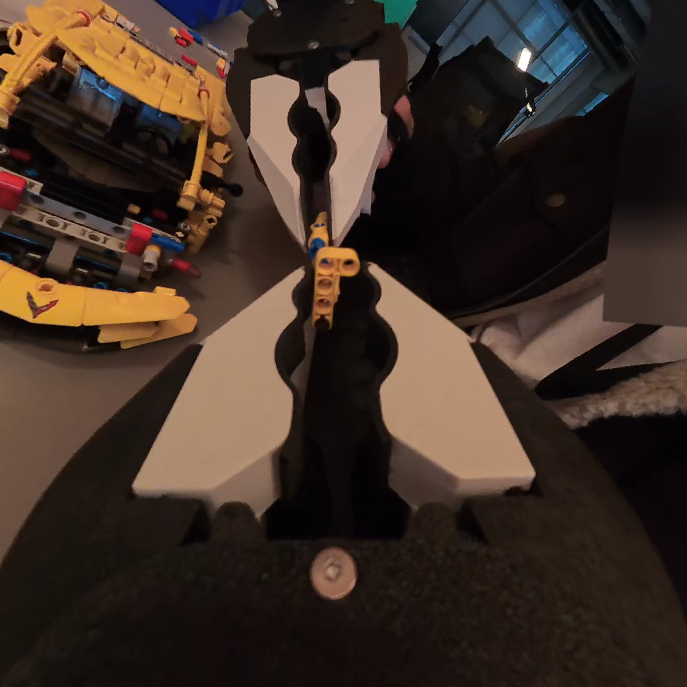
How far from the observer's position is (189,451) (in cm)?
7.2

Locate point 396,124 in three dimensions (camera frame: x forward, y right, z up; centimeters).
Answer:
(19.0, 2.8, 11.6)

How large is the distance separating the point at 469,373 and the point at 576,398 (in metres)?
0.22

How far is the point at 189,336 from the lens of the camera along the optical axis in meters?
0.20

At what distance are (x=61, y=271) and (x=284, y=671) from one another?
0.524 feet

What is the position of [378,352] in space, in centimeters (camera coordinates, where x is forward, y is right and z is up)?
(11.1, 1.0, -0.1)

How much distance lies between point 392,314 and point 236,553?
68 millimetres

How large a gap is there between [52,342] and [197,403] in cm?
11.6

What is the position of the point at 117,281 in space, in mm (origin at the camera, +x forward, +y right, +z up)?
(167, -98, 29)

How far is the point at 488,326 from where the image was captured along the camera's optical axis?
0.41m

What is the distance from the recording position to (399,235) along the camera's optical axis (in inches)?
15.43

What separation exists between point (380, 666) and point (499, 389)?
5.4cm

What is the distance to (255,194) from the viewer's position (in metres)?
0.32

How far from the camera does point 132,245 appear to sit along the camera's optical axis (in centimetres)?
17.8

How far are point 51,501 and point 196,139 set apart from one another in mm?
235

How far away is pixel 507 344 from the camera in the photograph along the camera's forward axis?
38.5 cm

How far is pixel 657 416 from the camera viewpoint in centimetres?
22.0

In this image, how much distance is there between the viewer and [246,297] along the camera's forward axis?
24.4cm
